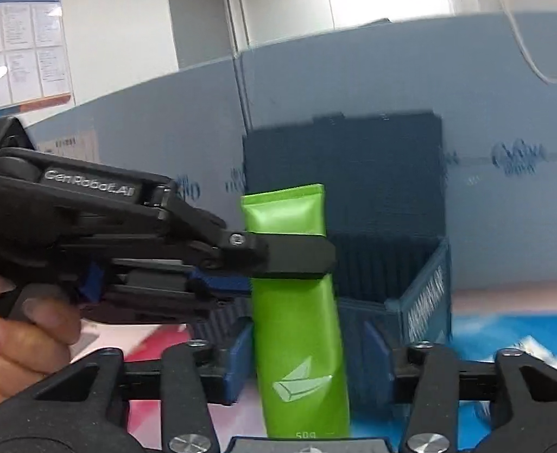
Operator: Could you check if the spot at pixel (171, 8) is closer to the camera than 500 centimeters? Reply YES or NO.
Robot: YES
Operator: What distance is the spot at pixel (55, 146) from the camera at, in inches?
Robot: 20.4
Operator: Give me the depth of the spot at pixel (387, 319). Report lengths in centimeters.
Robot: 22.5
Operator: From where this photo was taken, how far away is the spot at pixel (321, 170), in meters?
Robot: 0.362
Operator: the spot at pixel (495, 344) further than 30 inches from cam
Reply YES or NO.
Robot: NO
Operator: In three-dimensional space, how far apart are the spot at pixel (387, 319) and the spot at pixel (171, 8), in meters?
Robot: 3.660
